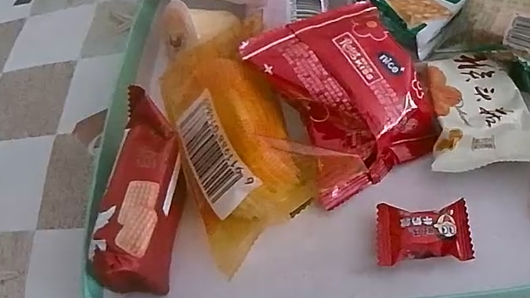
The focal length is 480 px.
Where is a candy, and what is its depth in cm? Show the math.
Pixel: (405, 232)
Opposite edges: (377, 235), (469, 229)
Size in pixels = √((469 - 377)² + (235 - 229)²) = 92 px
True size ≈ 4.1 cm
Depth = focal length · true size / size in pixels = 480 · 4.1 / 92 = 21.4 cm
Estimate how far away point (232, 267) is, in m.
0.20
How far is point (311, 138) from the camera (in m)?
0.22
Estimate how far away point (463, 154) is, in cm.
22.1
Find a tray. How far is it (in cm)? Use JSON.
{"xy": [310, 267], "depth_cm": 21.0}
